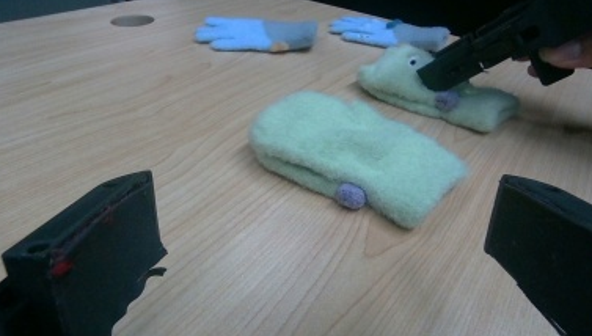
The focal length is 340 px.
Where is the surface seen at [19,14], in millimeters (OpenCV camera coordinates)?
(-1060, -587, 1292)

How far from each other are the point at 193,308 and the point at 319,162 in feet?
0.30

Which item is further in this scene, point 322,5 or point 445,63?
point 322,5

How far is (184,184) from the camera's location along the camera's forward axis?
0.19 metres

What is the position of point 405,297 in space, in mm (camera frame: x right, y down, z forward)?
(46, 54, 141)

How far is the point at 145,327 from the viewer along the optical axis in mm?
124

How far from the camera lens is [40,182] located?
0.18m

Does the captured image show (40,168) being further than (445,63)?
No

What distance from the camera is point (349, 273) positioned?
0.486 feet

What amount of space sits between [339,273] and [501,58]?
177mm

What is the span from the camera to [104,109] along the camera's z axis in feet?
0.81

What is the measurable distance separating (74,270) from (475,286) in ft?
0.49

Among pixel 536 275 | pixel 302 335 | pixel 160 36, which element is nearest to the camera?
pixel 536 275

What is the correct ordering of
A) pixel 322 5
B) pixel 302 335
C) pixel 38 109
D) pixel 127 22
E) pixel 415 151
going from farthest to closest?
pixel 322 5, pixel 127 22, pixel 38 109, pixel 415 151, pixel 302 335

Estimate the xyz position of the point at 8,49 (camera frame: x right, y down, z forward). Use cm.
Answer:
(-27.6, -11.4, 32.3)

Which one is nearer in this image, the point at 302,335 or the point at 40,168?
the point at 302,335

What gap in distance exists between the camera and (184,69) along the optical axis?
308mm

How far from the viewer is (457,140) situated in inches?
9.45

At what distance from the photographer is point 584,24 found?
0.19 meters

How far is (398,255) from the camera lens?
15.8cm

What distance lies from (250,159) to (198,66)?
5.93 inches

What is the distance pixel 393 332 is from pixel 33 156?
216 mm

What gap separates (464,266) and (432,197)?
34 mm
